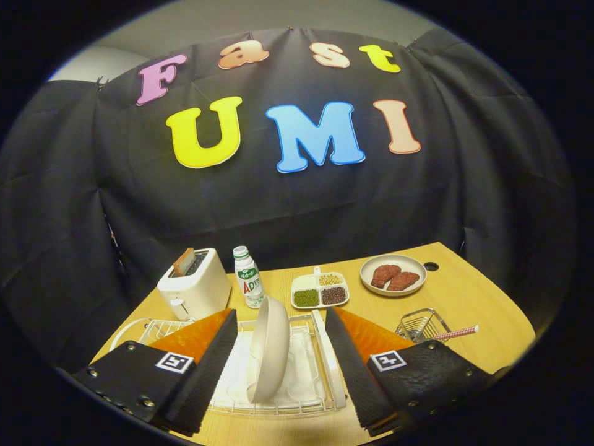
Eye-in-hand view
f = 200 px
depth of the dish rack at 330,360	7.6 in
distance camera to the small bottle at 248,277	17.7 in
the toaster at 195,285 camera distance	14.9 in
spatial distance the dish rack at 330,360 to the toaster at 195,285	12.8 in
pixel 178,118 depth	24.1 in
